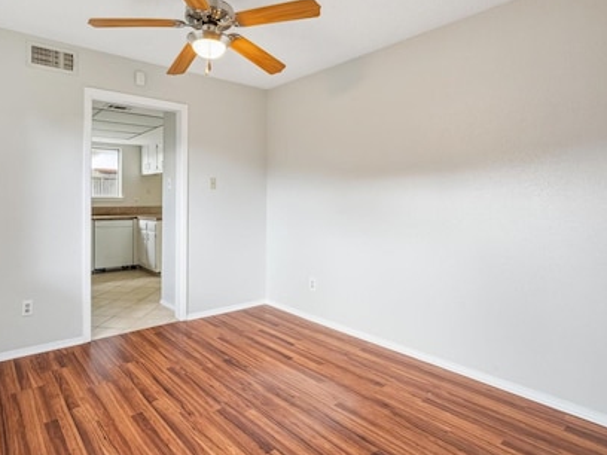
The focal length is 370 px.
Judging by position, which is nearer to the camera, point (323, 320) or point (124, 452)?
point (124, 452)

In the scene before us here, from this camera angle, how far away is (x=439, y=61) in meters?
2.82

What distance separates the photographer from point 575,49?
2289mm

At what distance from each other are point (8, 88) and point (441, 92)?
3.23 m

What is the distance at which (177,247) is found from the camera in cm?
362

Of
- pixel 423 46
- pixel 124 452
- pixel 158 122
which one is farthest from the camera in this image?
pixel 158 122

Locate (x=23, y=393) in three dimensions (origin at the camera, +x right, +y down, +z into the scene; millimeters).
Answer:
(-1767, 1038, 2149)

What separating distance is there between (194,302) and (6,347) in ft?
5.28

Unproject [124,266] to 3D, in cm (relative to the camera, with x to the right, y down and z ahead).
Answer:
(-307, 66, 591)

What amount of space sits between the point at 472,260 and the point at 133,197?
6086 mm

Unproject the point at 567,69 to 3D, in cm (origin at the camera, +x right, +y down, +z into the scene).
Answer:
(148, -92, 232)

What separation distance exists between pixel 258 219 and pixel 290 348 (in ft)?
5.32

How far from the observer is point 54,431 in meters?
1.83

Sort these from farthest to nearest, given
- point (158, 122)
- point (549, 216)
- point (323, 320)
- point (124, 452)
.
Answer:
point (158, 122)
point (323, 320)
point (549, 216)
point (124, 452)

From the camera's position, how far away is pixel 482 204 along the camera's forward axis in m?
2.69

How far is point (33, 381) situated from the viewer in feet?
7.54

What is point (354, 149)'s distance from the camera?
11.2ft

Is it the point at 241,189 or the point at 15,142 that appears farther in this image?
the point at 241,189

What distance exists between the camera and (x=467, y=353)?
2.82 metres

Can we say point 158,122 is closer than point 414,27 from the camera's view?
No

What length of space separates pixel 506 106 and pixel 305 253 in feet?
7.09

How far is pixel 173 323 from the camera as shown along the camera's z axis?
357 centimetres

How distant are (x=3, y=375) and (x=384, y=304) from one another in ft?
9.51
